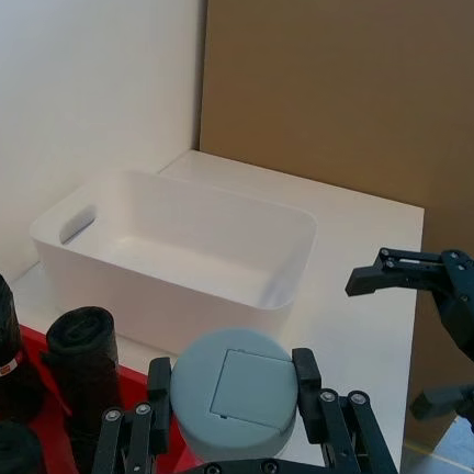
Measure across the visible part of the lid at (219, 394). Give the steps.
Physical size ≈ 4.9 cm
Edge pixels: (170, 398), (297, 389)
Apparent size = sqrt((297 - 170)^2 + (398 - 389)^2) = 127 px
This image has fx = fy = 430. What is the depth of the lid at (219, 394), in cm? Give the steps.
Distance = focal length * physical size / apparent size = 430 * 4.9 / 127 = 16.6 cm
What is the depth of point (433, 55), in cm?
71.0
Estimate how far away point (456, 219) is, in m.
0.81
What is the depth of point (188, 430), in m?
0.16
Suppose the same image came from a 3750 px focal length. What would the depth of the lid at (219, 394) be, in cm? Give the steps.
Distance = focal length * physical size / apparent size = 3750 * 4.9 / 127 = 144.7 cm
